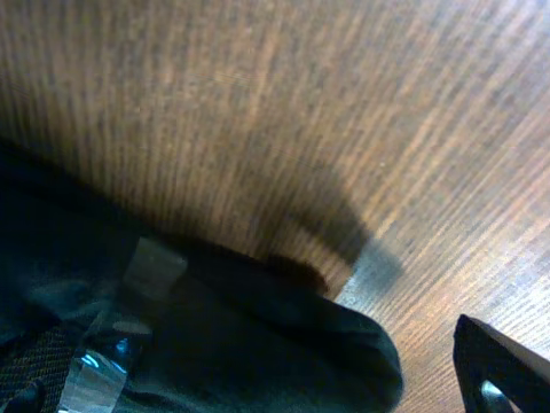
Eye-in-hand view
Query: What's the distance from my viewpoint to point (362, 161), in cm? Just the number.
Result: 8.5
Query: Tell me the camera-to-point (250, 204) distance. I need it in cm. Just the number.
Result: 9.5
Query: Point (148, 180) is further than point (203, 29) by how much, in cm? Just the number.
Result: 2.4
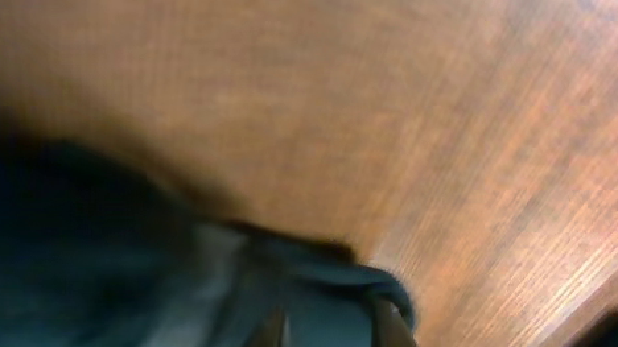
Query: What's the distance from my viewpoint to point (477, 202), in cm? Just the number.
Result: 14.2
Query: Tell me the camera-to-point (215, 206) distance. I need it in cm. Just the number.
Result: 13.9
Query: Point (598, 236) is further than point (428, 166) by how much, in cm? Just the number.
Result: 2.2
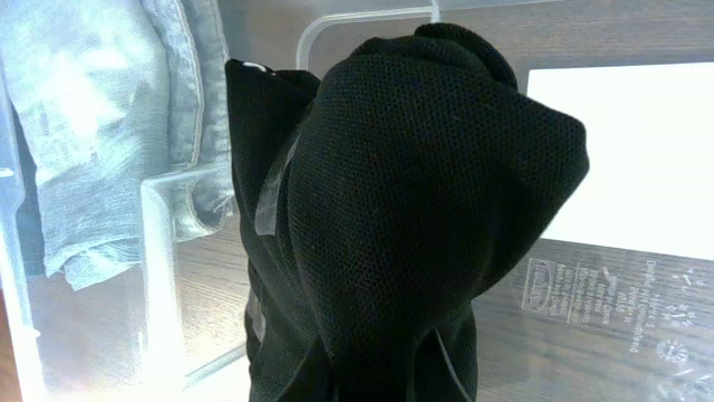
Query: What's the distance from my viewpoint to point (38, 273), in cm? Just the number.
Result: 36.8
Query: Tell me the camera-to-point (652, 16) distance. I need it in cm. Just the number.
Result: 13.3
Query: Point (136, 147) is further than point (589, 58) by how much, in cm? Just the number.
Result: 6.9
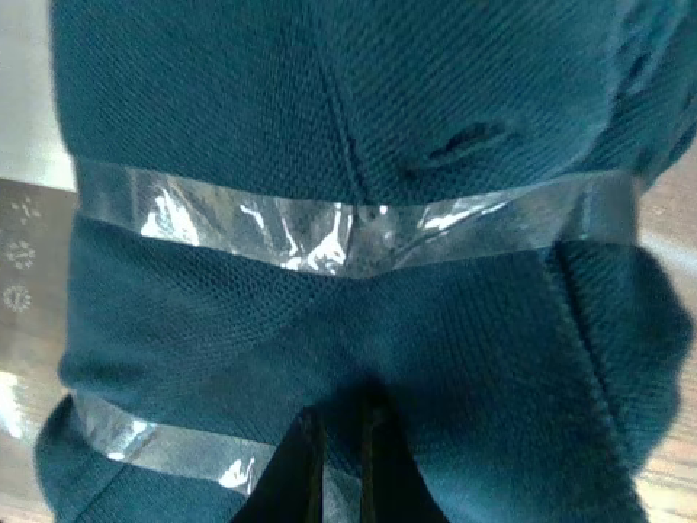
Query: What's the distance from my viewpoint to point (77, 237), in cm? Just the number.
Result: 10.9
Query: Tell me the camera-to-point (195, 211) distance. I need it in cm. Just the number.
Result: 9.1
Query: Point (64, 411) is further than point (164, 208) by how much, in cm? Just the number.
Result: 2.9
